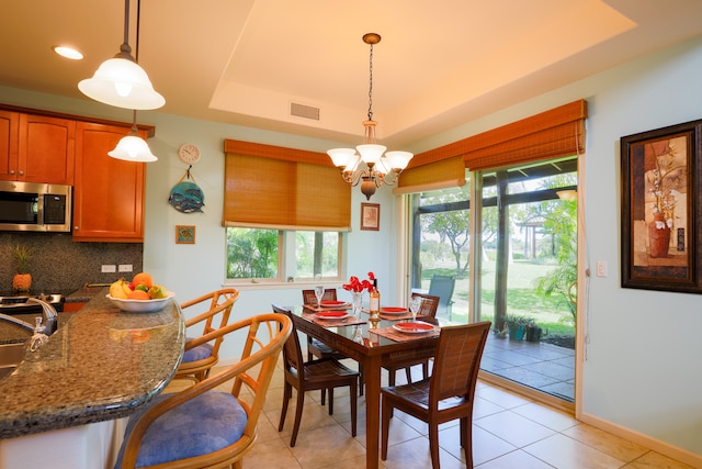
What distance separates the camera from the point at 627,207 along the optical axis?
2588 millimetres

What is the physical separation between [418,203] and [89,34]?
3631mm

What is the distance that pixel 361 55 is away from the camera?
10.3 ft

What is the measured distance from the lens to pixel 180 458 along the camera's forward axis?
116 cm

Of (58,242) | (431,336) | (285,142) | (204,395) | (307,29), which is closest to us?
(204,395)

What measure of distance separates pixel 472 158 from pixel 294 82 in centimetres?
192

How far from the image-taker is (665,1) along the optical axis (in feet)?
6.56

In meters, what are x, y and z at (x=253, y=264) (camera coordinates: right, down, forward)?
(-1.11, 0.34, 4.28)

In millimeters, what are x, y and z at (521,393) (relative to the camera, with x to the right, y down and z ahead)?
(1506, 1404, 3303)

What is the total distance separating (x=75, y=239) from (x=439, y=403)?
10.3ft

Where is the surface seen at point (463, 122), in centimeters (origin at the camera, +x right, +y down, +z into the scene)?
(117, -116, 389)

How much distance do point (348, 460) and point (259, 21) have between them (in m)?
2.98

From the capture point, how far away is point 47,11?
6.97 ft

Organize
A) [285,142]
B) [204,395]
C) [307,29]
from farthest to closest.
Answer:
[285,142] → [307,29] → [204,395]

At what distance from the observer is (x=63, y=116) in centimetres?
305

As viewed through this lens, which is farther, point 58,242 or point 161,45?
point 58,242

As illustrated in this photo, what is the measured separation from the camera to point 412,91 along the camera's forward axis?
3.88 m

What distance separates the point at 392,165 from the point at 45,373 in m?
2.38

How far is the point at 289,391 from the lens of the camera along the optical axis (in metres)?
2.58

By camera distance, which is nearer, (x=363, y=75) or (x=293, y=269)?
(x=363, y=75)

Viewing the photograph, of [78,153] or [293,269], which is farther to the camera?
[293,269]

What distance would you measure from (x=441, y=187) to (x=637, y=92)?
1.93 m

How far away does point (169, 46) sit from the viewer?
8.21ft
